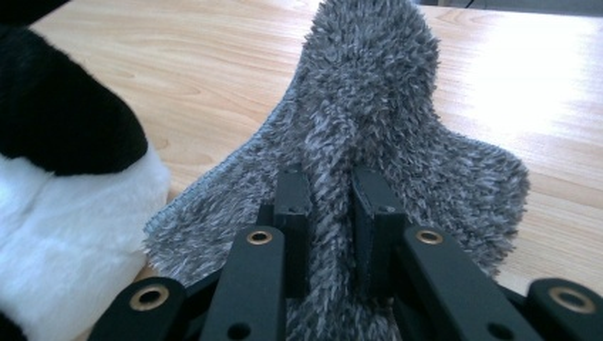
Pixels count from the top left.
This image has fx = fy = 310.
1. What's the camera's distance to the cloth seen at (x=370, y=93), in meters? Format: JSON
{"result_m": 0.102}
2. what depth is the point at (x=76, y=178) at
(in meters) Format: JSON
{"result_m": 0.150}
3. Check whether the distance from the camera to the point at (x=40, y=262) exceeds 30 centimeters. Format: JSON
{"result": false}
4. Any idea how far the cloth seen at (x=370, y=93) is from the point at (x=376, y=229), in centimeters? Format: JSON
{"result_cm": 4.9}
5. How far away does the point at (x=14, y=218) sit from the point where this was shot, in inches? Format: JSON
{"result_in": 5.2}
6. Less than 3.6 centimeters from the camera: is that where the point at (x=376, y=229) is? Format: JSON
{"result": false}
